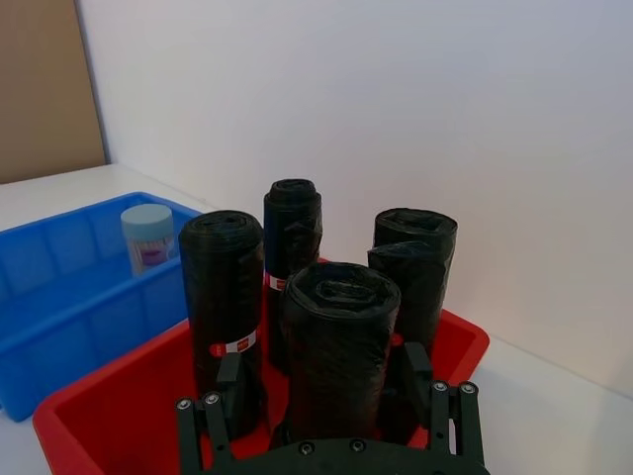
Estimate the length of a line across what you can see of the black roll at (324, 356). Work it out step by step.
Real size: about 4.4 cm
Edge pixels: (286, 354), (387, 361)
Size in pixels = sqrt((387 - 286)^2 + (361 - 354)^2) = 101 px
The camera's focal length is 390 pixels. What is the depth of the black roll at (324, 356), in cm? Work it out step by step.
Depth = focal length * real size / size in pixels = 390 * 4.4 / 101 = 17.0 cm
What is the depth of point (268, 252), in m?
0.285
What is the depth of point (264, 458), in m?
0.112
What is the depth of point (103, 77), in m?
0.692
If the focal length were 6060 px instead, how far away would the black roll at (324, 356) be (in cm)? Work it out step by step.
Depth = focal length * real size / size in pixels = 6060 * 4.4 / 101 = 264.0 cm
